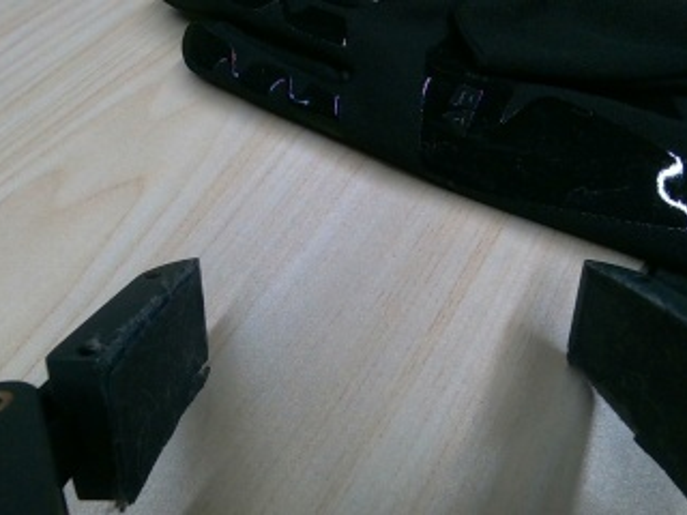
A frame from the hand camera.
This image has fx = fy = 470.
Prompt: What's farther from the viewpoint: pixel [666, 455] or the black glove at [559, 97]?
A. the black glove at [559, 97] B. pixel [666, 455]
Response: A

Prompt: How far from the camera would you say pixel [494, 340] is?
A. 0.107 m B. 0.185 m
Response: A

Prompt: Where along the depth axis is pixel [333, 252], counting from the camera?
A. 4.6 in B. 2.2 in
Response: A

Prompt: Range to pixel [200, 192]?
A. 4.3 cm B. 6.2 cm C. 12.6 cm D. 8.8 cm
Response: C

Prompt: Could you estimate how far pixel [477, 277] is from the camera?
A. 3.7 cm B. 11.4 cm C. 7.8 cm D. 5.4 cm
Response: B

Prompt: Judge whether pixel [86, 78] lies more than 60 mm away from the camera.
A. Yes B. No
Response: A

